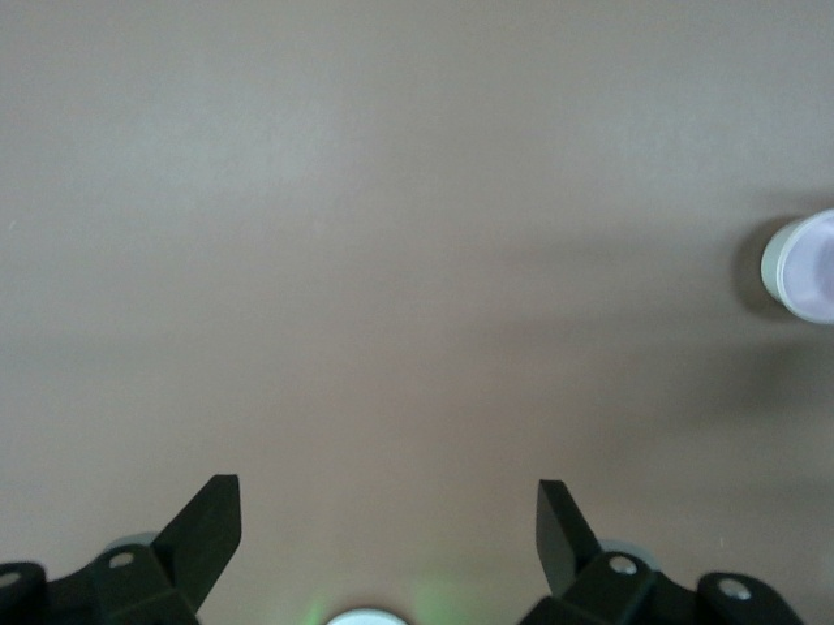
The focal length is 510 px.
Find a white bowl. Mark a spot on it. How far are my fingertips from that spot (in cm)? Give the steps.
Where the fingertips would meet: at (389, 508), depth ≈ 16.4 cm
White bowl: at (798, 261), depth ≈ 52.3 cm
Ahead = object depth - fingertip depth = 52.3 - 16.4 = 35.9 cm
Right of the fingertips ≈ 40.5 cm
Down from the fingertips ≈ -12.2 cm
Straight-line distance = sqrt(ahead^2 + right^2 + down^2) = sqrt(35.9^2 + 40.5^2 + (-12.2)^2) = 55.5 cm
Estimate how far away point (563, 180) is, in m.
0.56
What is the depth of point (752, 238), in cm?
56.9
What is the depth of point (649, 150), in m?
0.55
